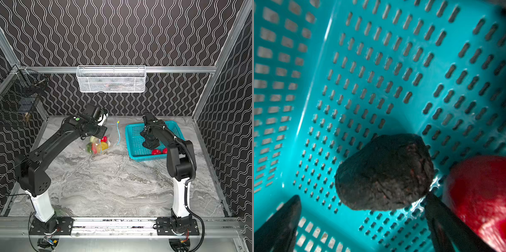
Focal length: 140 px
Is pixel (474, 51) more remote from the camera than pixel (276, 219)? (yes/no)
Answer: yes
Quick one: depth of pixel (323, 100)?
Answer: 0.133 m
Answer this for the image: pixel (385, 20) closer to the camera than pixel (502, 215)? (yes/no)
Answer: no
What distance is pixel (339, 145) from the camera at?
Answer: 0.146 m
what's the real distance pixel (385, 20) to pixel (339, 145)
Answer: 0.114 m
Depth to pixel (314, 15), please.
Answer: 0.100 m
Please give distance of pixel (502, 215) from pixel (323, 100).
Answer: 0.147 m
what's the real distance pixel (276, 219) to pixel (474, 51)
Answer: 0.158 m
